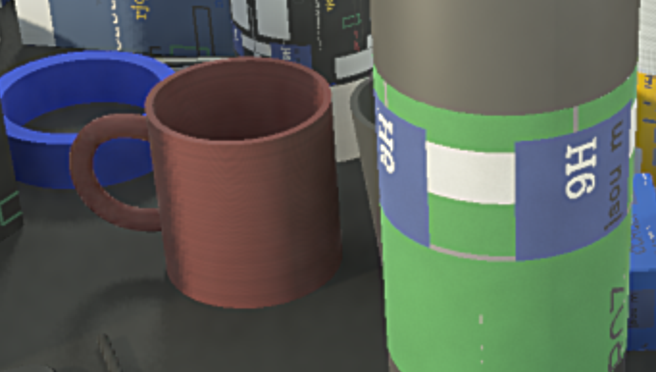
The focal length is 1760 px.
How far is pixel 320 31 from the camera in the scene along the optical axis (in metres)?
0.81

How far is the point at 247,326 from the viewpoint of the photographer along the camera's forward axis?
729mm

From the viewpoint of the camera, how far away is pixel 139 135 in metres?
0.74

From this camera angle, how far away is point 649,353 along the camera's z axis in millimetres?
695

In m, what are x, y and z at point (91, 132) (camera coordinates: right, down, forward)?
(-0.097, -0.022, 0.745)

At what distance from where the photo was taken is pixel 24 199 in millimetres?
826

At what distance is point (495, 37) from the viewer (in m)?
0.54

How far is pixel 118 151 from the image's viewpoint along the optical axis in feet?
2.71

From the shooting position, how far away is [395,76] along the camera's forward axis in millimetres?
564

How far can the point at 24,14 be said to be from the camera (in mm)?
954
